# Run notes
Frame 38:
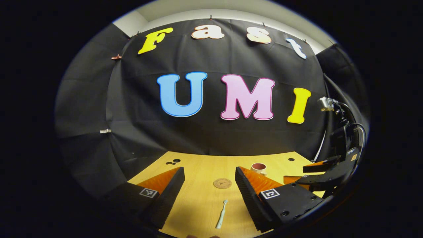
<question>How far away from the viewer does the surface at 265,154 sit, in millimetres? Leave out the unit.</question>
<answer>717</answer>
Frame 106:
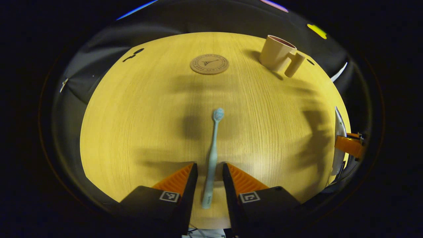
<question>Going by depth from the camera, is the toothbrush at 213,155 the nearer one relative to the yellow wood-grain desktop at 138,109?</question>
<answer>Yes.</answer>
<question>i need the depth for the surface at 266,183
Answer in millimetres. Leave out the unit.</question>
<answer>128</answer>
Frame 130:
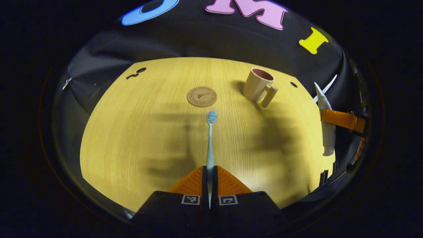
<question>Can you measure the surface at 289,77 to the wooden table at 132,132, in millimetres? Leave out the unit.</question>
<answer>835</answer>
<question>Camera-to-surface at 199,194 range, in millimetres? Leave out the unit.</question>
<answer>72</answer>
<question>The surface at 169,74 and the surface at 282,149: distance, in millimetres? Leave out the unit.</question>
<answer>494</answer>
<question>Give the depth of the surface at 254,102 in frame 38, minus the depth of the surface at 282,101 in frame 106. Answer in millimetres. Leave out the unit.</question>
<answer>439</answer>
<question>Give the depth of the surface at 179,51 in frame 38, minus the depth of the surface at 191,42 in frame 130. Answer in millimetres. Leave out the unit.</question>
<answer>189</answer>
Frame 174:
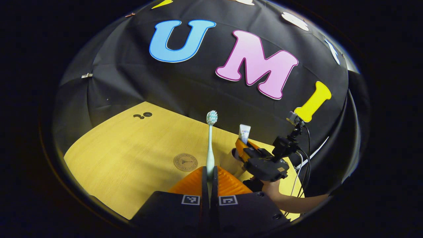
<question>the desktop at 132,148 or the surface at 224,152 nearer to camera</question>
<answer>desktop at 132,148</answer>
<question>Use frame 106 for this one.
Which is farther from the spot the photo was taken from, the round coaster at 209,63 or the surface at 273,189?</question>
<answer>round coaster at 209,63</answer>
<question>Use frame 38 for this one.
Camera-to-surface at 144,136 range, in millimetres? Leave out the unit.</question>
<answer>690</answer>
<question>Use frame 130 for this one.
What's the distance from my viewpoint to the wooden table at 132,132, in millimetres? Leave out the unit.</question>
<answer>221</answer>
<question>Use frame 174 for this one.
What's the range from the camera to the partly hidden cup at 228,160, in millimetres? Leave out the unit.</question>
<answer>350</answer>
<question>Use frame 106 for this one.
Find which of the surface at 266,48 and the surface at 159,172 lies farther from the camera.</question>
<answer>surface at 266,48</answer>
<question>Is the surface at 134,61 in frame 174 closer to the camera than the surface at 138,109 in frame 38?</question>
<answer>Yes.</answer>
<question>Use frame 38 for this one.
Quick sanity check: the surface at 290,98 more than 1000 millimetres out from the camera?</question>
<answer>No.</answer>
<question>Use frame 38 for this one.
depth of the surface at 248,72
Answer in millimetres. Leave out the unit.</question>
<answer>585</answer>
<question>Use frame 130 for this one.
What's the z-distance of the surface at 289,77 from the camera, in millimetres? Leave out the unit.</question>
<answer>492</answer>
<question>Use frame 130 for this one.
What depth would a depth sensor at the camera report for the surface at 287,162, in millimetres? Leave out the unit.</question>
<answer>210</answer>
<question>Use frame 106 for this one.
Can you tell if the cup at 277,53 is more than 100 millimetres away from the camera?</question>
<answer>Yes.</answer>
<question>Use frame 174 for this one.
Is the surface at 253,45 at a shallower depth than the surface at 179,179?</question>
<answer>No.</answer>
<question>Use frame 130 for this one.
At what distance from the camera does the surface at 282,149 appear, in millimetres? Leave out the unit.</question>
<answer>232</answer>
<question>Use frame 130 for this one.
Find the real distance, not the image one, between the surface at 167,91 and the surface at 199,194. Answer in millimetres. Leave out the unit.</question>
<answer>331</answer>
